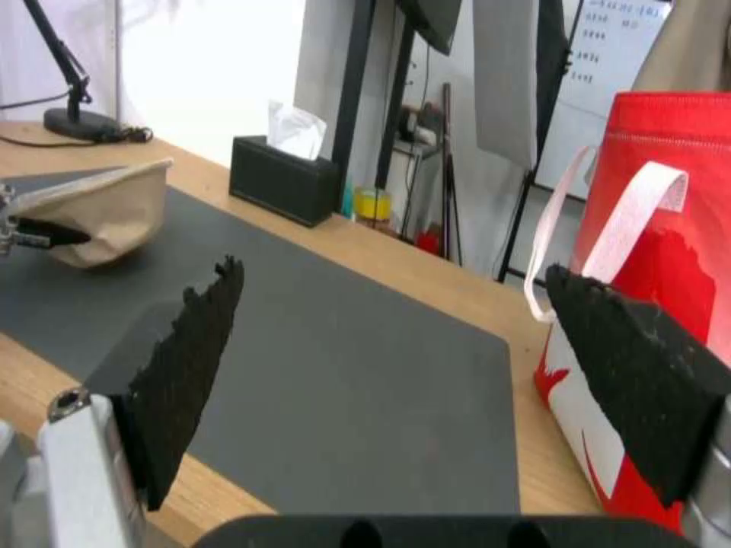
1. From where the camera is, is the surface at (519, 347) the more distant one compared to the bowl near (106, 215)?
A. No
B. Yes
B
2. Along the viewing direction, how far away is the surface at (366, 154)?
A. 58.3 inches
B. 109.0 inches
A
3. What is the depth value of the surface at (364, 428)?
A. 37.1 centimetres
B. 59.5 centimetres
A
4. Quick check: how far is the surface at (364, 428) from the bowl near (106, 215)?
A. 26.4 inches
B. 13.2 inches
B
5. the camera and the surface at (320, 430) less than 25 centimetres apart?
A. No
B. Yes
A
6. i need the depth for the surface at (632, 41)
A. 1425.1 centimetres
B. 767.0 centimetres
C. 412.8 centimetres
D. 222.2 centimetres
D
